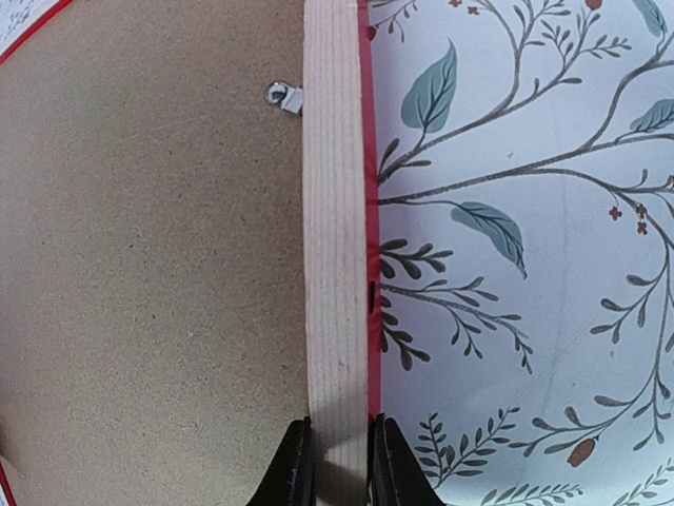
[request] Of the two, point column 582, row 28 and point column 162, row 18, which is closest to the camera?
[reply] point column 582, row 28
[request] Estimate how far point column 373, row 188 lies from point column 162, row 18 in the physical scene.
[reply] 12.2 centimeters
[request] Does the gap between the lens and point column 523, row 167 exceed 5.4 centimeters?
[reply] yes
[request] How far into the scene is point column 367, row 124, counting from the camera?
[reply] 9.4 centimeters
[request] Give the 3D distance separating point column 367, row 124 and point column 333, row 248.
[reply] 3.5 centimeters
[request] What's the z-distance of point column 333, row 248 from the camera?
[reply] 8.8 centimeters
[request] Guess how far point column 448, row 178 is from the lens.
[reply] 9.8 centimeters
